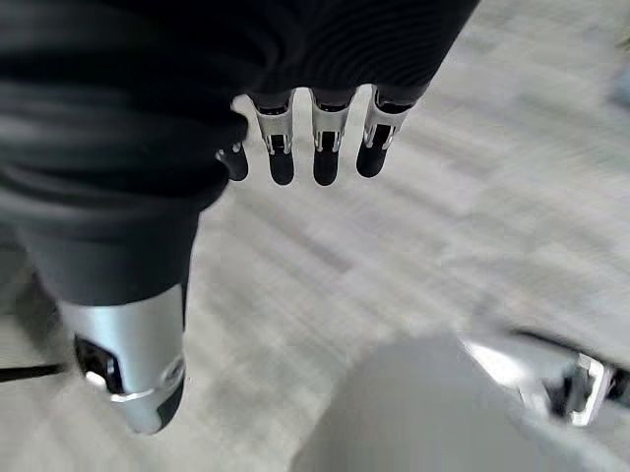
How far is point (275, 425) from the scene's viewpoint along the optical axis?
58.7 centimetres

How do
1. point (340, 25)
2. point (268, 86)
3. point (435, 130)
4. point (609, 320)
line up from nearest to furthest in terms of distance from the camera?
1. point (340, 25)
2. point (268, 86)
3. point (609, 320)
4. point (435, 130)

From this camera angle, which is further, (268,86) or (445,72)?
(445,72)

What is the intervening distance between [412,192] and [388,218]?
0.075 meters

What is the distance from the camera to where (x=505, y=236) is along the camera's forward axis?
1.859 feet

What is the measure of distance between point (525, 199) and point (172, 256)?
685 mm

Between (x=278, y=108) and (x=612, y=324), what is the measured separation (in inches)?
25.16

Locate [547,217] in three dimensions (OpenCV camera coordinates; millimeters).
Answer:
(444, -61, 557)

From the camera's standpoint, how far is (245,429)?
0.604m

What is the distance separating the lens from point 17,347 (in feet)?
2.756

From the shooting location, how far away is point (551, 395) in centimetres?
47.5

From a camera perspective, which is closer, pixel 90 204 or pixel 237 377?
pixel 90 204

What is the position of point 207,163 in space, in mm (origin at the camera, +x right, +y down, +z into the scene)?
(-19, -18, 62)

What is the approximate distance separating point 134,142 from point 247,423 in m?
0.665

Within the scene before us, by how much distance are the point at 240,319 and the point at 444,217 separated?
467 mm

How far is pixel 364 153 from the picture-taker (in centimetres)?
17.1

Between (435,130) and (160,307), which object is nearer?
(160,307)

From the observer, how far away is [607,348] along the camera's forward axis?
0.477m

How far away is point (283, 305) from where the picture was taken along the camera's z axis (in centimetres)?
64.7

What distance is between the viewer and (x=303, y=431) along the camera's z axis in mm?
567

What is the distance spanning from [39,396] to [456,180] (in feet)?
3.662

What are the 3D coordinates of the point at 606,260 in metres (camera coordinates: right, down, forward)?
(0.512, 0.014, 0.514)

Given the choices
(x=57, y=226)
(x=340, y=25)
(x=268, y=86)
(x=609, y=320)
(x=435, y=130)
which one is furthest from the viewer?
(x=435, y=130)
